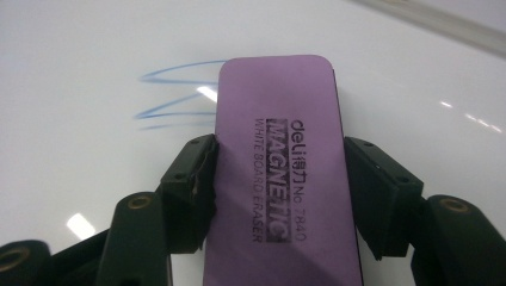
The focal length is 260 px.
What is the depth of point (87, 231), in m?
0.121
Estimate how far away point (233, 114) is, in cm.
10.1
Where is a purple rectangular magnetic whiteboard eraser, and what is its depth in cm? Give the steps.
Pixel: (282, 238)
Endpoints: (216, 171), (345, 171)
Span in pixels = 345 - 216 = 129 px
Real span ≈ 4.4 cm
Depth = focal length × real span / span in pixels = 260 × 4.4 / 129 = 8.9 cm
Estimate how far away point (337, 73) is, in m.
0.145
